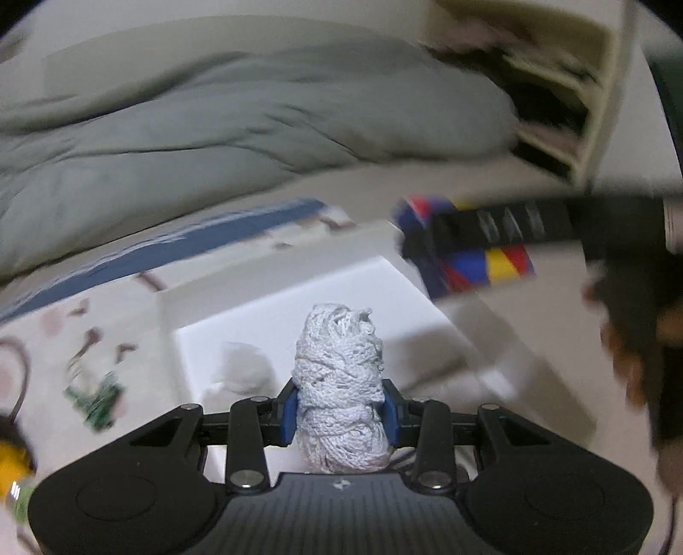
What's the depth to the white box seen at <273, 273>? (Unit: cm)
31.1 centimeters
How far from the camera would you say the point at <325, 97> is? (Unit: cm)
53.7 centimeters
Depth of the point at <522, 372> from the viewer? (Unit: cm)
25.3 centimeters
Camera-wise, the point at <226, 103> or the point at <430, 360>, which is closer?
the point at <430, 360>
